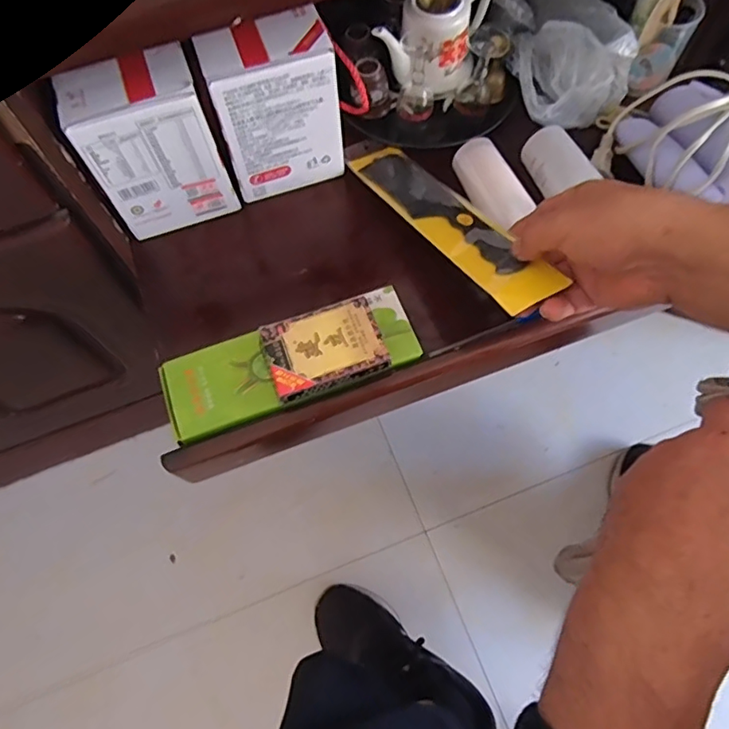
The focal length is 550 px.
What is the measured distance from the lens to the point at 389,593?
822 mm

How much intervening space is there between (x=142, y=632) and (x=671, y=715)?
0.818 metres

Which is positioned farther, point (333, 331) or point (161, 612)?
point (161, 612)

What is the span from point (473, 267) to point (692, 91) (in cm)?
28.2

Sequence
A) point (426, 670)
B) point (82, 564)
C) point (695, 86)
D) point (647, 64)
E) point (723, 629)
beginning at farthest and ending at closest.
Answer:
1. point (82, 564)
2. point (426, 670)
3. point (647, 64)
4. point (695, 86)
5. point (723, 629)

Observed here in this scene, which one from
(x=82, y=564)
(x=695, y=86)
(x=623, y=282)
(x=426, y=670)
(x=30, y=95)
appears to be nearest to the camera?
(x=623, y=282)

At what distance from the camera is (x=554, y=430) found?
0.895m

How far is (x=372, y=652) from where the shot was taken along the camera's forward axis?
701mm

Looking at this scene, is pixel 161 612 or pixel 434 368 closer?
pixel 434 368

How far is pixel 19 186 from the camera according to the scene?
1.449ft

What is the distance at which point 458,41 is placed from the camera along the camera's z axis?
1.693ft

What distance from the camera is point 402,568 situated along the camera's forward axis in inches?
32.61

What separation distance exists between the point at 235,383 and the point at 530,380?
0.620 m

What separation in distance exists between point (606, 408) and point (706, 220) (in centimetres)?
65.9

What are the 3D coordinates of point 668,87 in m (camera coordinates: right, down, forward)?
(0.281, -0.255, 0.504)

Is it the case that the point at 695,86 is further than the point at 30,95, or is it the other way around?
the point at 695,86

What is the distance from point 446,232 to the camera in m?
0.446

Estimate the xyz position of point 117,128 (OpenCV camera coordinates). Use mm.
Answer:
(-183, -175, 405)

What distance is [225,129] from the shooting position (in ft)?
1.464

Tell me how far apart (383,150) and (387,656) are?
1.968 ft

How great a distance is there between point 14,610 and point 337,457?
0.567 m

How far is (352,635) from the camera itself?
72.7 centimetres

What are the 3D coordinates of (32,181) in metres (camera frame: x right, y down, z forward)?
(-0.272, -0.149, 0.447)
